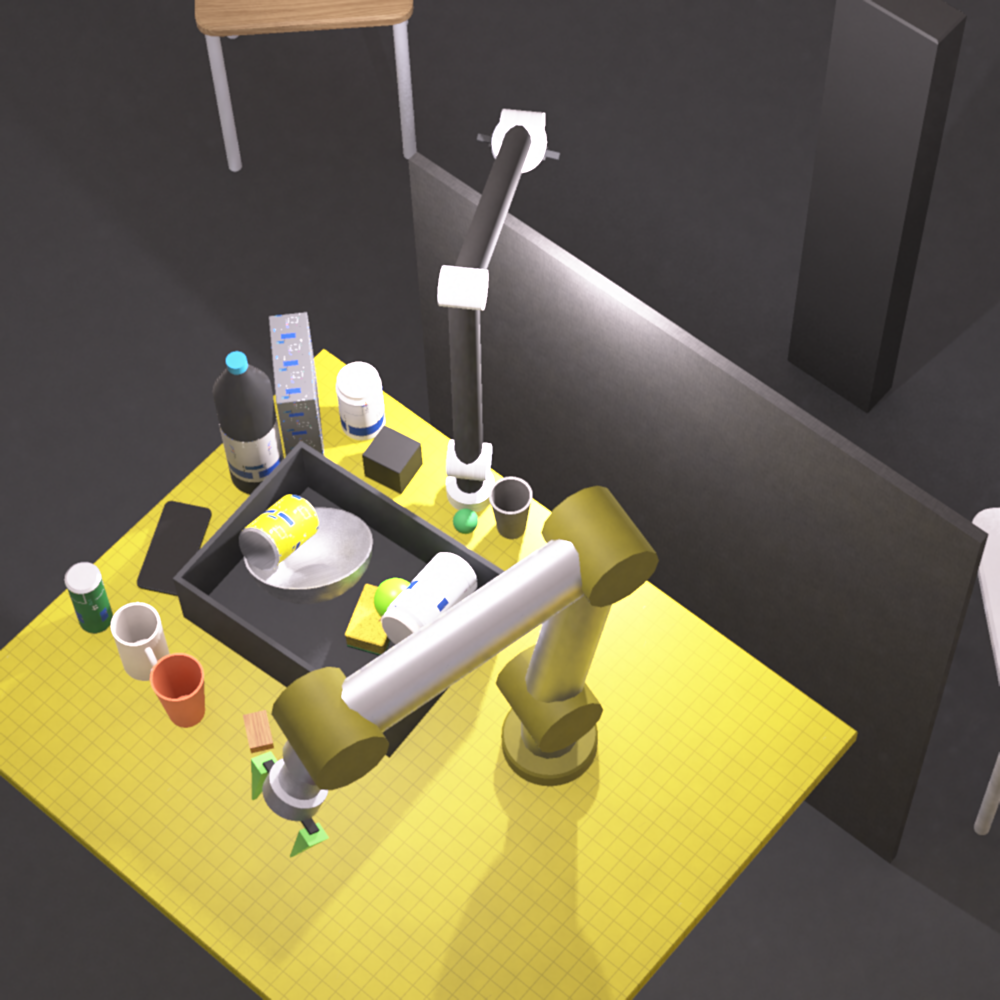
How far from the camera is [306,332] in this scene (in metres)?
3.836

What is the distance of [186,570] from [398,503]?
0.332m

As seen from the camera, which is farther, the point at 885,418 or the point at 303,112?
the point at 303,112

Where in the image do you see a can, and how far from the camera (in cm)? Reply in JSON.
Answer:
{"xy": [89, 597], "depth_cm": 370.2}

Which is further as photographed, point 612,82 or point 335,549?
point 612,82

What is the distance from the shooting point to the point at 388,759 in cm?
368.1

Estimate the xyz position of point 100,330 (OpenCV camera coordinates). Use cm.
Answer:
(-83.1, -35.3, 520.5)

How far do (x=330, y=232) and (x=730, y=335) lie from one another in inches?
34.74

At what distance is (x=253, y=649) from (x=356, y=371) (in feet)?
1.567

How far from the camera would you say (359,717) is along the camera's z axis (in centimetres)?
318.2

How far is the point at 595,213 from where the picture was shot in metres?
5.337

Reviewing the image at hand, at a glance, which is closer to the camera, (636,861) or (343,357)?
(636,861)

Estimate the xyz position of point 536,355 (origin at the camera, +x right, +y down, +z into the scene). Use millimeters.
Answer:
(60, -238, 4113)

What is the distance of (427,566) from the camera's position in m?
3.691

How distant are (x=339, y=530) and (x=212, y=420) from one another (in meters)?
1.316

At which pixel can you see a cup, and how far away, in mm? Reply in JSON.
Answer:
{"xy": [511, 506], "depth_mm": 3874}

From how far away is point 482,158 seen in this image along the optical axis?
542.1 cm

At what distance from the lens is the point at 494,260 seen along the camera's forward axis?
3.984 meters

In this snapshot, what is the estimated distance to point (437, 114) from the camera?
5.488m
